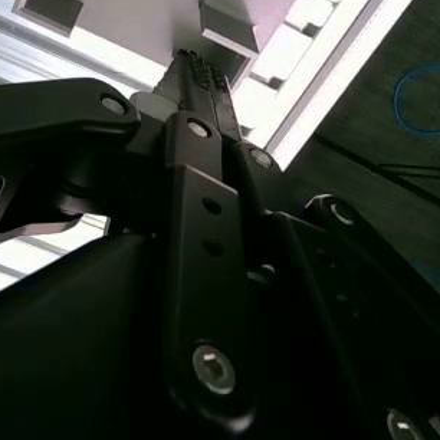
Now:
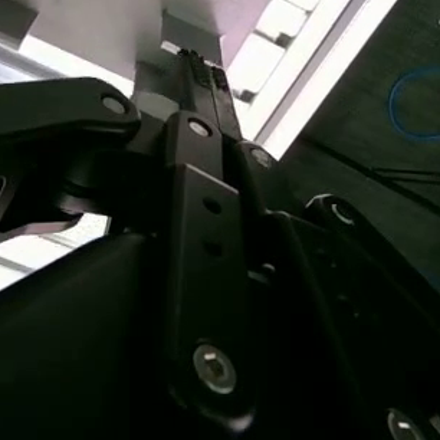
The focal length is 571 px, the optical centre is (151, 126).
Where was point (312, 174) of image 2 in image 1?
[319, 171]
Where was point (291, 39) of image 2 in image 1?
[318, 29]
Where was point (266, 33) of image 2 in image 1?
[295, 24]
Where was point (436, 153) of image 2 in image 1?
out of view
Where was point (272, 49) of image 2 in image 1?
[300, 39]
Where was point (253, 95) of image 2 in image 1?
[281, 82]
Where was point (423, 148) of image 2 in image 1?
[427, 144]
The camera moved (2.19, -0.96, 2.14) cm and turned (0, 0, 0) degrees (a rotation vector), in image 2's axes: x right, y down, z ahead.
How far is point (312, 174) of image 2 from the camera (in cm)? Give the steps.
Match in image 1: (319, 171)
Lens distortion: small
Without the rotation = (319, 171) rotated by (0, 0, 0) degrees = (319, 171)
Parallax in x = 319 - 312 = 7 px, too small to triangulate
Estimated depth ≈ 140.5 cm
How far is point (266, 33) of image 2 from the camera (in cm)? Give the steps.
Match in image 1: (295, 24)
Lens distortion: small
Without the rotation = (295, 24) rotated by (0, 0, 0) degrees = (295, 24)
Parallax in x = 295 - 266 = 29 px
Pixels from centre = 295 - 151 = 144 px
Depth = (focal length × move right - pixels from centre × move ahead) / parallax = (571 × 2.19 - 144 × 2.14) / 29 = (1250.49 - 308.16) / 29 = 942.33 / 29 = 32.5 cm
